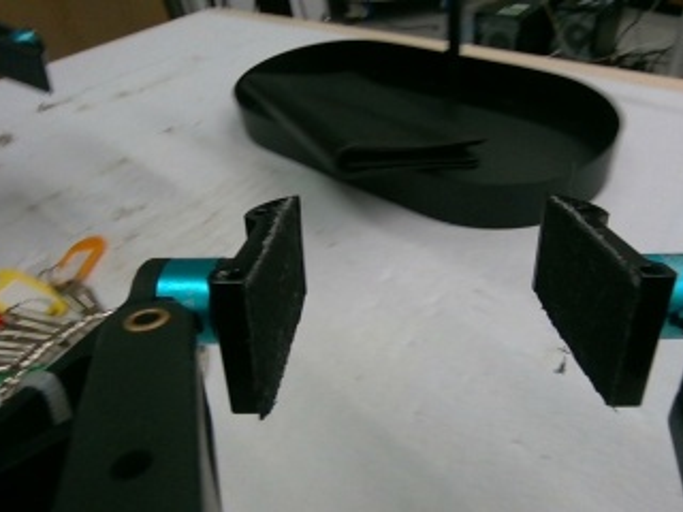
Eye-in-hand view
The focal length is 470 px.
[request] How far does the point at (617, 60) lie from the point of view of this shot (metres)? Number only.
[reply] 1.735
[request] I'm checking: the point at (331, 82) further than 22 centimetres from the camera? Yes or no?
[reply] yes
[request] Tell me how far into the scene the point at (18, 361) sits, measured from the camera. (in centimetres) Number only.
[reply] 21.8
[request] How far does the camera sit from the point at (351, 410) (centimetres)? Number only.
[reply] 18.4
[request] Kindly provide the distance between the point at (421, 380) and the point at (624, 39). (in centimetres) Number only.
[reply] 241.7
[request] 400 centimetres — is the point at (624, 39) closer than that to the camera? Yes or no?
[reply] yes
